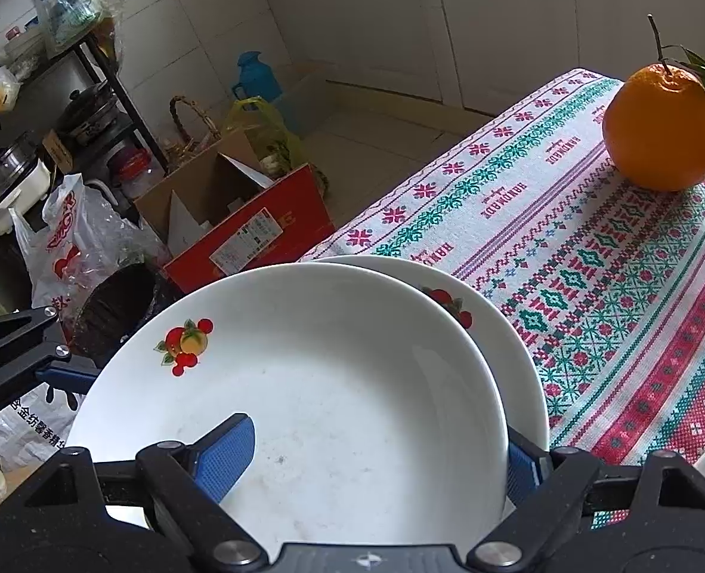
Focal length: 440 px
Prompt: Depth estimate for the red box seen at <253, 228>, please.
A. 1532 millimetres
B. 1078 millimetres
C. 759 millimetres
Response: C

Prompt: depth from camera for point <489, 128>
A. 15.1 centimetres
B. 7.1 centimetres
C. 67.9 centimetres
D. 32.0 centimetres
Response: D

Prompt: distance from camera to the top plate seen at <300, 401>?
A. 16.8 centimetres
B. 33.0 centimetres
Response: A

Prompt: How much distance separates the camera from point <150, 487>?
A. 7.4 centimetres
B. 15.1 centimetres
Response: A

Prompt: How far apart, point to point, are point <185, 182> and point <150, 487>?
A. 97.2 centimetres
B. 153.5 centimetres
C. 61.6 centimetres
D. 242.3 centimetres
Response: A

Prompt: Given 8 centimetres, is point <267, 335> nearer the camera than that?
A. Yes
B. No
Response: B

